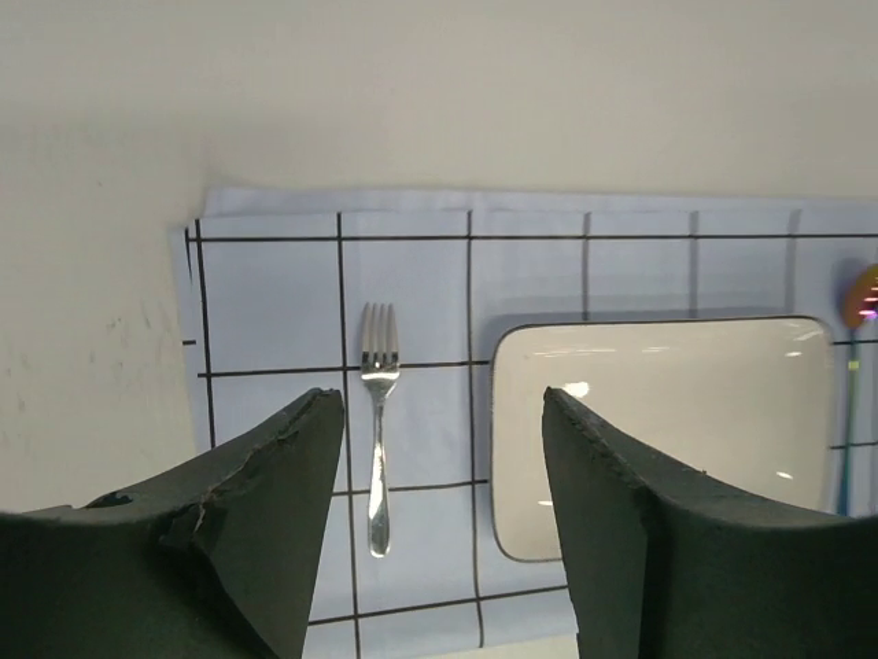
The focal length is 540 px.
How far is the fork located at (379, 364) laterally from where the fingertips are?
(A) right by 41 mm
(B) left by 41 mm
B
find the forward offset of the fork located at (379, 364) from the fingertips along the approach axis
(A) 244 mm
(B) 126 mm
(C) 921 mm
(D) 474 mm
B
